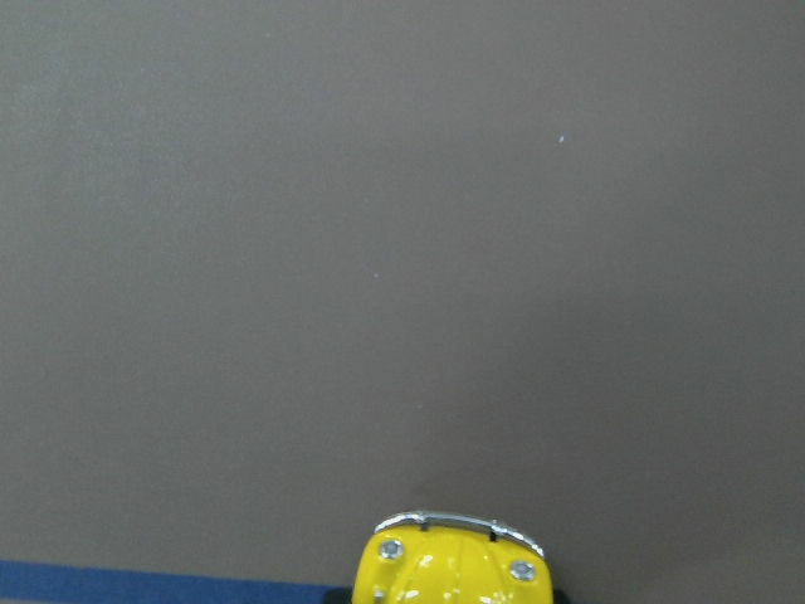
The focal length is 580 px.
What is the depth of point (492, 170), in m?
0.184
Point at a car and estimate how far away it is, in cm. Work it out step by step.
Location: (423, 556)
Edge pixels: (361, 557), (544, 557)
Apparent span = 544 - 361 = 183 px
Actual span: about 4.3 cm
Distance from the camera = focal length * actual span / apparent span = 580 * 4.3 / 183 = 13.6 cm
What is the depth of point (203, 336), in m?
0.175
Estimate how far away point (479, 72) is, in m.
0.191
